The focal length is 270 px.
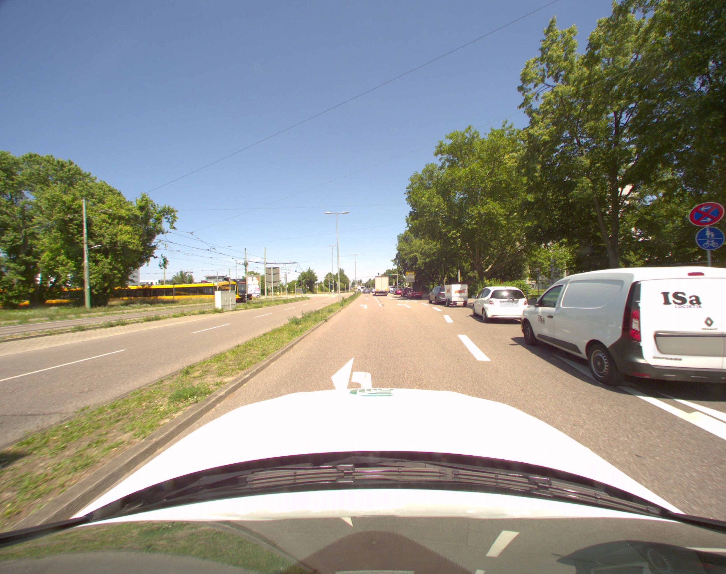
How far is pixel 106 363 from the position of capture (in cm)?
623

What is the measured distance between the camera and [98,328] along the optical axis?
13.1 m

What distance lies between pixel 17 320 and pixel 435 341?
28.0 m

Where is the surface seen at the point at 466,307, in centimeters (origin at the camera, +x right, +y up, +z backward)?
(719, -157, -1990)

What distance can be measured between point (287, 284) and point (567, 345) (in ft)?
246

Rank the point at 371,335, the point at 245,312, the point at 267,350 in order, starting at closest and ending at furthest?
the point at 267,350
the point at 371,335
the point at 245,312

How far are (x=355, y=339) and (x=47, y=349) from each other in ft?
32.6

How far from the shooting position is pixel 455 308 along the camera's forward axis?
19276 millimetres

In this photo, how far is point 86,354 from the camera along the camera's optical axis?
7.65 metres

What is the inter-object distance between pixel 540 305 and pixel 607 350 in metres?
2.56

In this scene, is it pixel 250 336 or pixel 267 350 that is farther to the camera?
pixel 250 336

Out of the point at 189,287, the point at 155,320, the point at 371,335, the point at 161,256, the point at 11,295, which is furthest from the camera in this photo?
the point at 189,287

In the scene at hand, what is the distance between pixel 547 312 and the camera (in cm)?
589

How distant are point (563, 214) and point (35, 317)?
37137mm

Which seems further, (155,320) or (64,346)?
(155,320)

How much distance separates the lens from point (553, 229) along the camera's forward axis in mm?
18056

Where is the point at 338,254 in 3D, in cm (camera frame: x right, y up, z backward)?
(-285, 295, -2588)

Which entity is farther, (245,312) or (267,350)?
(245,312)

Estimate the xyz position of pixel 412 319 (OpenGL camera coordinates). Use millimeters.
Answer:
(2116, -1580, -12924)

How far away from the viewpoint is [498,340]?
24.6 feet

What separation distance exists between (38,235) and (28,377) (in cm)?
3692

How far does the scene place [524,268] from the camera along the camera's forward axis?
43778 millimetres

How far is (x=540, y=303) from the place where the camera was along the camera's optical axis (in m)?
6.45
